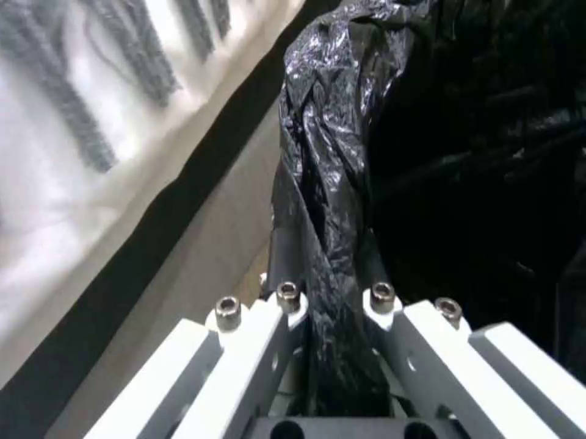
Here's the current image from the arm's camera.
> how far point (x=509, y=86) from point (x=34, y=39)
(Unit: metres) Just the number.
0.289
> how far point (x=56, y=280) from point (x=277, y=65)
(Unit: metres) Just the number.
0.401
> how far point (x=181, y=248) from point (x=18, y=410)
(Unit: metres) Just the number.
0.176
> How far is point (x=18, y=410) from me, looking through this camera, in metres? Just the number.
0.229
